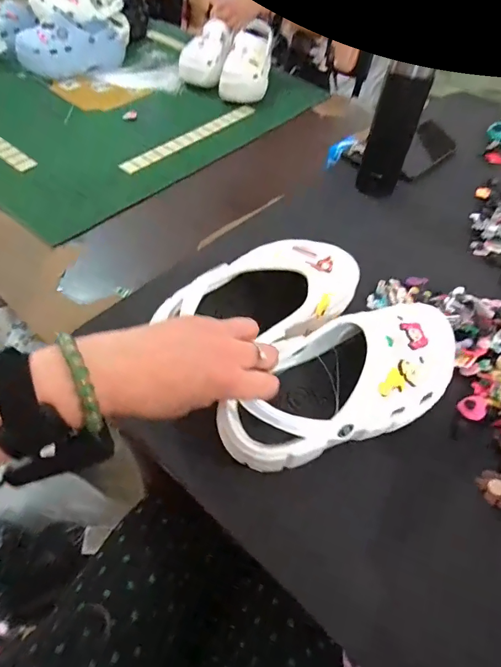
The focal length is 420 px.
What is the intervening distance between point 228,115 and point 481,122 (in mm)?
557

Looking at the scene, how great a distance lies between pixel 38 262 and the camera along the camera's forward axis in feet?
2.253

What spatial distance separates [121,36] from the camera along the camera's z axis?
1110 millimetres

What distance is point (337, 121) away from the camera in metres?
1.056

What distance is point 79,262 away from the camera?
2.301 ft

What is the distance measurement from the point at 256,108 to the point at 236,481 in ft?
3.019

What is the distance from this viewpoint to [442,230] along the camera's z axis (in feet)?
2.092

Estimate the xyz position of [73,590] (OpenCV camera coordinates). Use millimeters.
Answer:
(-201, 293, 480)

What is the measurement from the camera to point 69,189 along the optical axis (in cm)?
85.6

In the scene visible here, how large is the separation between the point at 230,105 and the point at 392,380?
3.065ft

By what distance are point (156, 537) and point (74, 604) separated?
0.346 ft

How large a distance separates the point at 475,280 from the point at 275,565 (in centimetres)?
45.2

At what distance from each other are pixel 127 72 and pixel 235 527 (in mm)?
1140

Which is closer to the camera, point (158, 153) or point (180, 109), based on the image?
point (158, 153)

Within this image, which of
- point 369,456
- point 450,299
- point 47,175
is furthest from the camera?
point 47,175

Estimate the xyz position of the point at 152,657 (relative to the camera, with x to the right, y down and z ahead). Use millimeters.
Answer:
(-103, 343, 445)

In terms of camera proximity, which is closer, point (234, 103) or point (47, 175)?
point (47, 175)

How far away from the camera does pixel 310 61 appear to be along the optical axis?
1308mm

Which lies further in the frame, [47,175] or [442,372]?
[47,175]

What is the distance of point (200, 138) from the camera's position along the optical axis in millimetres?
966

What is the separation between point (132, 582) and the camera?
1.563 feet

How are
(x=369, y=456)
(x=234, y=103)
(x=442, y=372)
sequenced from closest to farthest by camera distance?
(x=442, y=372), (x=369, y=456), (x=234, y=103)

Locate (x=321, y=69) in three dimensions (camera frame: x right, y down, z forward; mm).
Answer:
(227, -839, 1340)
